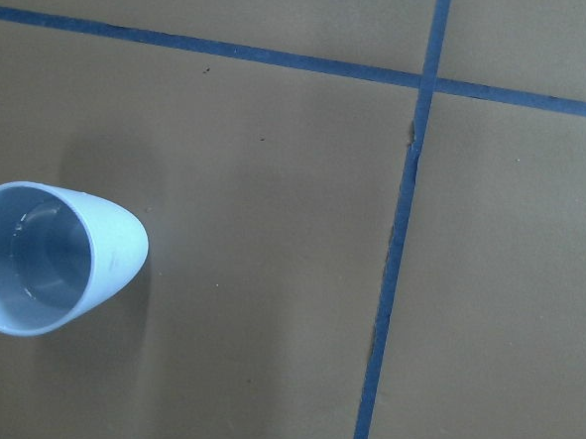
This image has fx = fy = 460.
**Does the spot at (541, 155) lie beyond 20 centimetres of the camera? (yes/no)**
Yes.

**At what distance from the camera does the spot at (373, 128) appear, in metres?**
0.33 metres.

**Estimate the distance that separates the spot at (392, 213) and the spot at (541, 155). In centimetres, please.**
11 centimetres.

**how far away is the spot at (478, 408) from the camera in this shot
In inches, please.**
13 inches.

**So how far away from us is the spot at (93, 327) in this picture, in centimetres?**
34 centimetres.

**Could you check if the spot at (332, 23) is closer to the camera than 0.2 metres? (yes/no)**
No.

